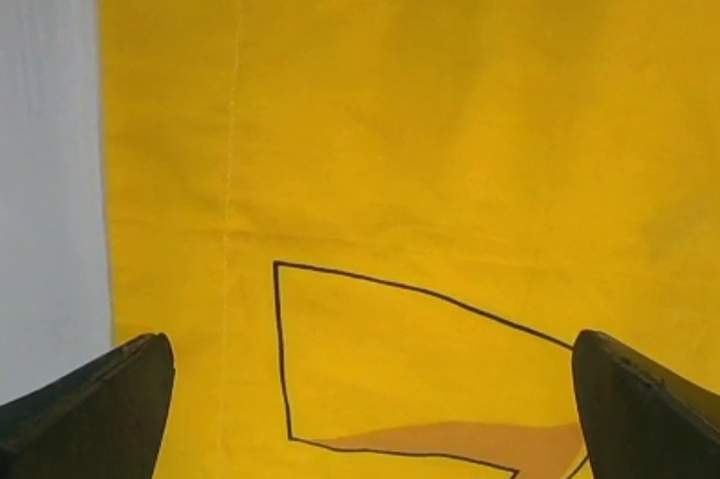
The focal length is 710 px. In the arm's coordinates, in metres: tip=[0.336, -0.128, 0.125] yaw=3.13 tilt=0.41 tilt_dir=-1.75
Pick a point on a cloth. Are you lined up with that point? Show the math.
Cloth: pixel (502, 98)
Going straight down, the gripper lands at: (350, 178)
Offset right in the picture ≈ 0.051 m
Offset up in the picture ≈ 0.027 m
Picture right, in the arm's axes = (cos(yaw), sin(yaw)) = (cos(3.13), sin(3.13)) = (-1.000, 0.012)
Picture up, in the arm's axes = (-sin(yaw), cos(yaw)) = (-0.012, -1.000)
Move = offset right × picture right + offset up × picture up = 0.051 × (-1.000, 0.012) + 0.027 × (-0.012, -1.000) = (-0.051, -0.026) m
Goal = tip + move = (0.336, -0.128) + (-0.051, -0.026) = (0.285, -0.154) m
Length of the move = √((-0.051)² + (-0.026)²) = 0.057 m
Lined up (within 0.02 m)? 0.057 ≥ 0.02, so no
